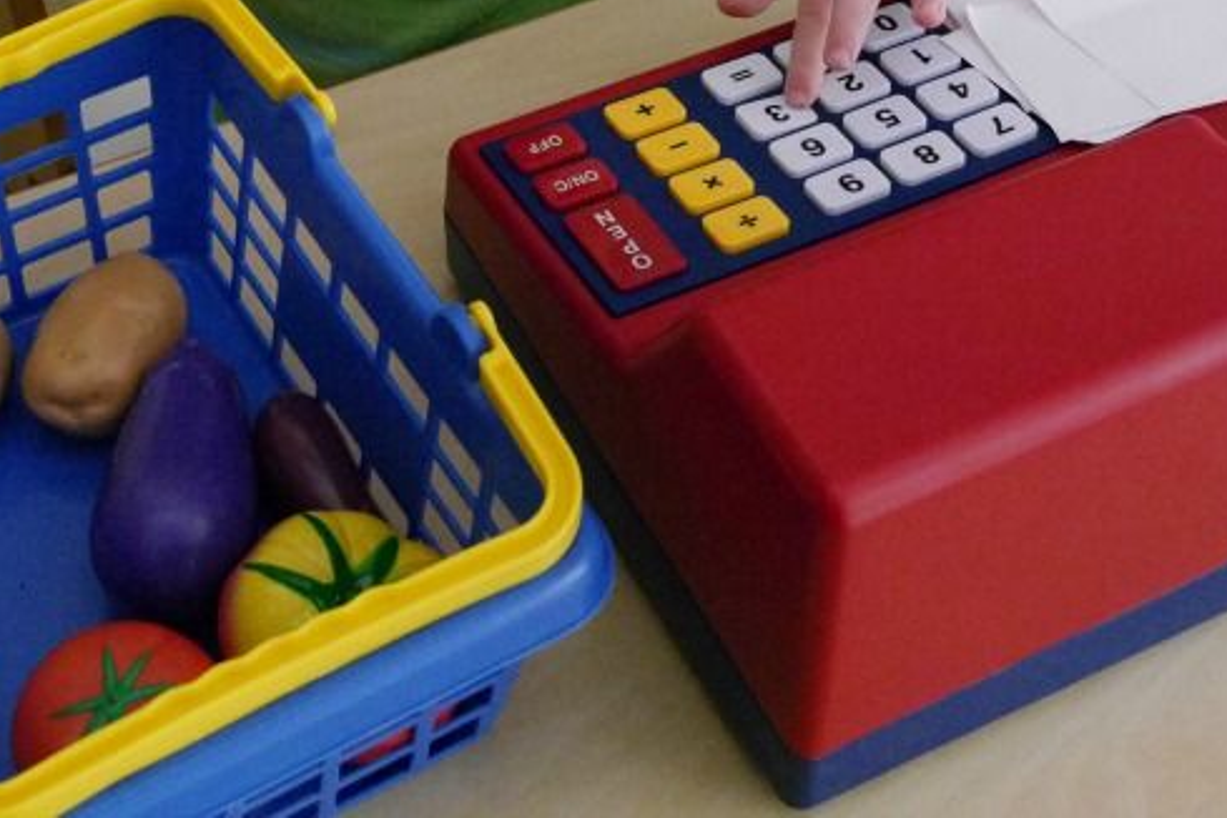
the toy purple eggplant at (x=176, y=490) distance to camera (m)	1.004
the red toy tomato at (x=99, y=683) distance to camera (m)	0.948
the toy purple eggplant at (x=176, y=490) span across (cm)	5.2
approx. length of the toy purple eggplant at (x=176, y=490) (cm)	9.2
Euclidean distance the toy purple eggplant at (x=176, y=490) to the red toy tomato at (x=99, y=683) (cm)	8.2
